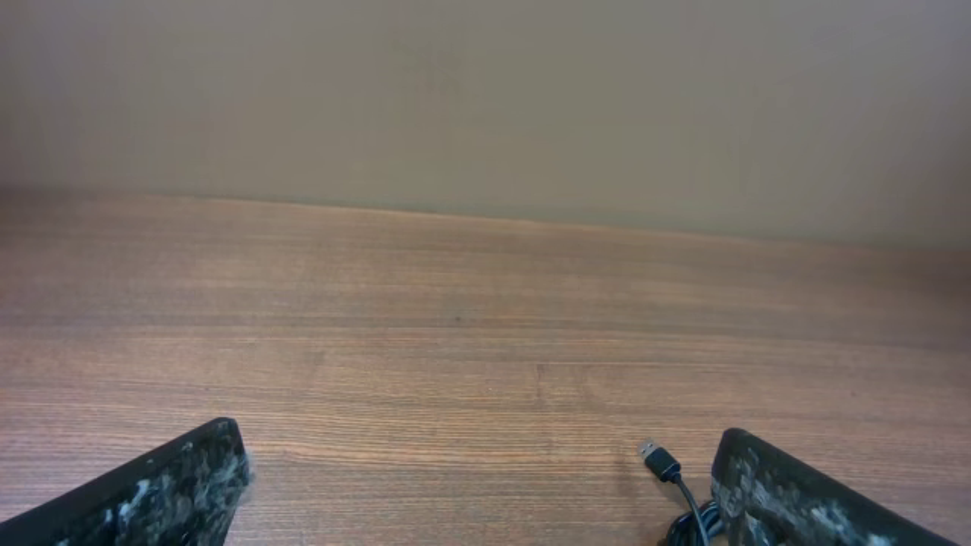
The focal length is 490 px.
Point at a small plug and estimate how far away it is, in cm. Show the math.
Position in the image: (662, 463)
Edge pixels: (642, 444), (676, 478)
Span in pixels = √((676 − 642)² + (478 − 444)²) = 48 px
Real span ≈ 2.9 cm
Depth = focal length × real span / span in pixels = 490 × 2.9 / 48 = 29.6 cm
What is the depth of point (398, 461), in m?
0.295
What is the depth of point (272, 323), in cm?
39.4
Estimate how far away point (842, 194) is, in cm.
64.3
